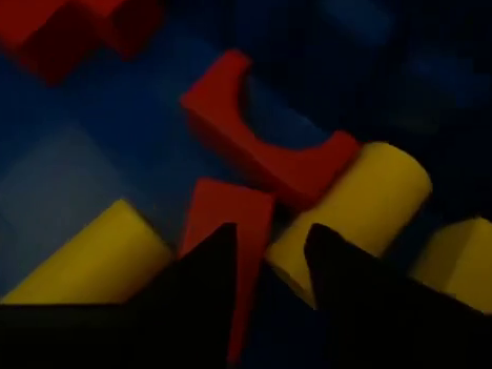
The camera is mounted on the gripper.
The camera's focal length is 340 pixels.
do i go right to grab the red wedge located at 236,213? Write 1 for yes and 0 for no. 0
